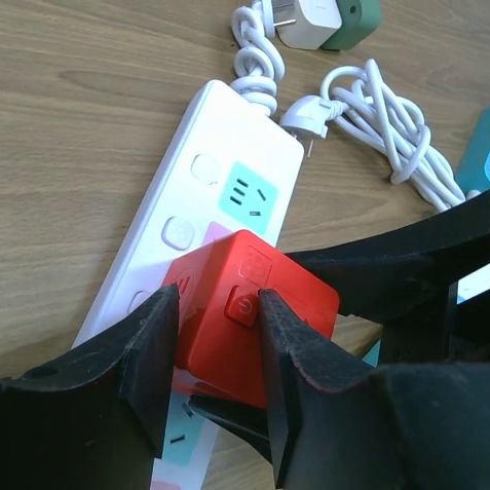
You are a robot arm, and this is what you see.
How far left or right of the fingertips is the white plug seen at [316, 17] in inches? Round it. -> right: 3 in
